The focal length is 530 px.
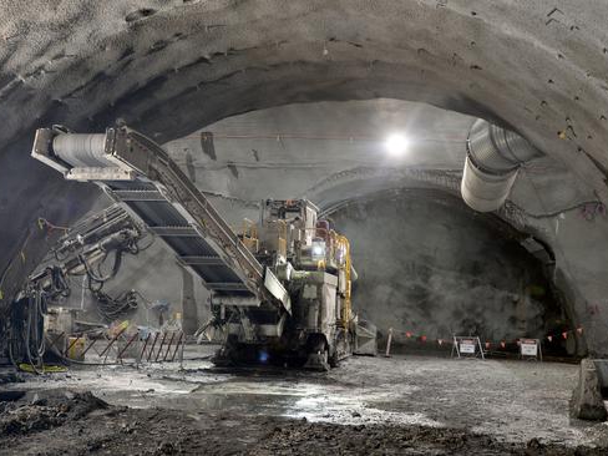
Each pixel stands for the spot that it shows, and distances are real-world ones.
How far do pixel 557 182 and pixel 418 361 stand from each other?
6554 mm

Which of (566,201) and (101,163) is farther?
(566,201)

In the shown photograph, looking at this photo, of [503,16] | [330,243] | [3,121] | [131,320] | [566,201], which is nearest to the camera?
[503,16]

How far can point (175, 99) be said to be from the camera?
6.65 m

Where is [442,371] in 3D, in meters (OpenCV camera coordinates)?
(3.14, 3.25, 11.80)

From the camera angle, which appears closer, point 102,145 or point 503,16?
point 503,16

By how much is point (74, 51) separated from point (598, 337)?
15426 mm

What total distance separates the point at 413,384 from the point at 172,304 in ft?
36.1

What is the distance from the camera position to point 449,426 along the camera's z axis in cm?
546

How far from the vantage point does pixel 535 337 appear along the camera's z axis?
18.7 meters

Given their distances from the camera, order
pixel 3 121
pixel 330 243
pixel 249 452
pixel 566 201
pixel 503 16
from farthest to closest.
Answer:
pixel 566 201
pixel 330 243
pixel 3 121
pixel 249 452
pixel 503 16

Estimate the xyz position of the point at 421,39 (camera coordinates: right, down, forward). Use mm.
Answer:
(1032, -1652, 4583)

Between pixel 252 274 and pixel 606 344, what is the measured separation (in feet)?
37.5

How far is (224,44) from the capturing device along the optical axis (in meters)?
5.45

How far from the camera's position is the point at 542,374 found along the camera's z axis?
37.5 feet

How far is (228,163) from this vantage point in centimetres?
1731

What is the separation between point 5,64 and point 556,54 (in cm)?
453

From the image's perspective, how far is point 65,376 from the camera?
28.5ft

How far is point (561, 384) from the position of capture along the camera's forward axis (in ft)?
31.1

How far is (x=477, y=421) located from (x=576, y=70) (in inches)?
156

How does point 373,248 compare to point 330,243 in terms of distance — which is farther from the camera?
point 373,248

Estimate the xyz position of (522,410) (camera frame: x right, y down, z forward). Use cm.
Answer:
(276, 230, 654)

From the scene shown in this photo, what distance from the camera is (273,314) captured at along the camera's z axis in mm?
10085
